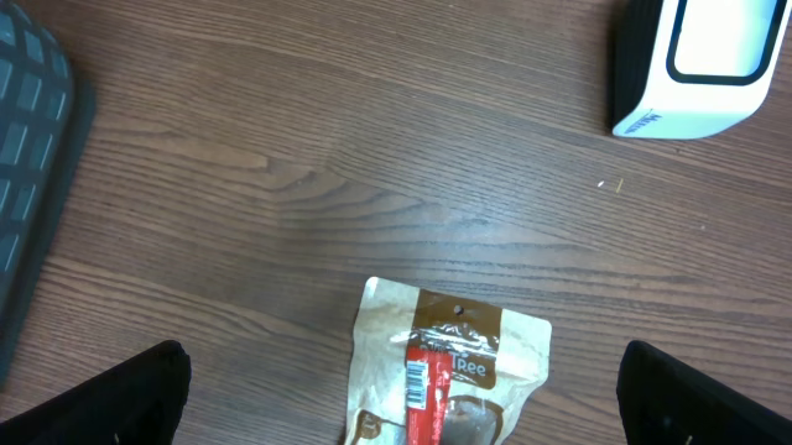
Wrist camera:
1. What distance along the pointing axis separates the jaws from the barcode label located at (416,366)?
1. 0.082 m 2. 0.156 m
2.
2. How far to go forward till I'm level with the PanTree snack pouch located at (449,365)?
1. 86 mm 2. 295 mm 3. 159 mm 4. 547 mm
3.
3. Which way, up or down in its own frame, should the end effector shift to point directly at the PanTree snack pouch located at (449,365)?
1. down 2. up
1.
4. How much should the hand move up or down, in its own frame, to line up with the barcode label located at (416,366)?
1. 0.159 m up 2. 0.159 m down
2.
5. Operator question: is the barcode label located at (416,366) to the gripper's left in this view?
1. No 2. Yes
1.
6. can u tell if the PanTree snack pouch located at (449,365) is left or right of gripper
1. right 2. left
1.
